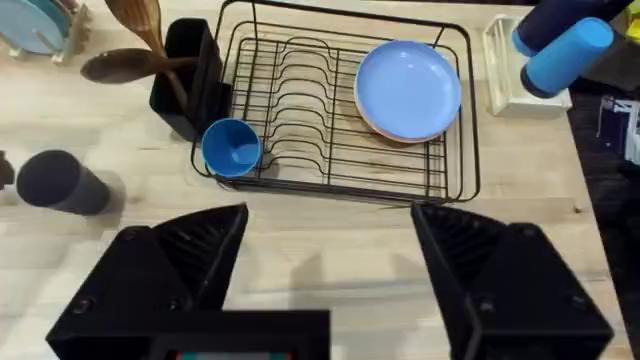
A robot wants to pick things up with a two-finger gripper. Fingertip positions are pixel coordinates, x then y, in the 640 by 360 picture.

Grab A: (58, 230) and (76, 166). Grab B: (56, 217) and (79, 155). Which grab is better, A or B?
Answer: B

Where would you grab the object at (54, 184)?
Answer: [[43, 215], [86, 157]]

